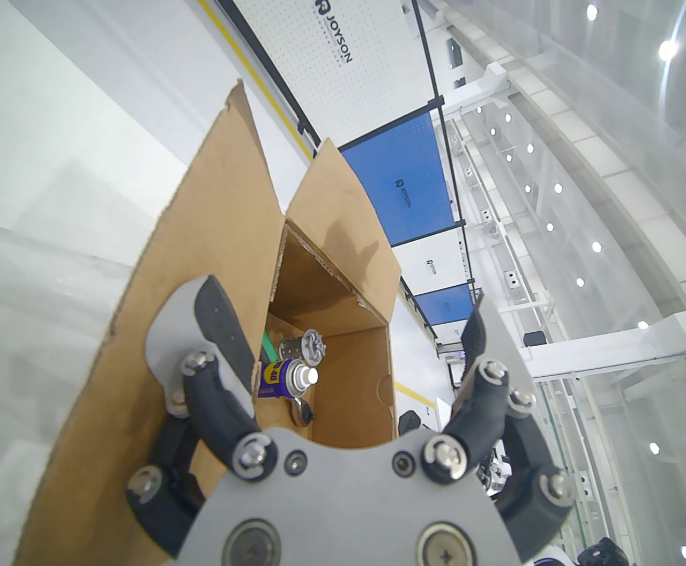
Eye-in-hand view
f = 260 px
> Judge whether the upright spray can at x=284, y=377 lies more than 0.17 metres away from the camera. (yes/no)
yes
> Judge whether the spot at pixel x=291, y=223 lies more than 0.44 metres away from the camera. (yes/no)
no
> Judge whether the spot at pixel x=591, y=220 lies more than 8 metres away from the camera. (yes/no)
no
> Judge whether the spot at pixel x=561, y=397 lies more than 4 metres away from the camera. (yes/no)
yes
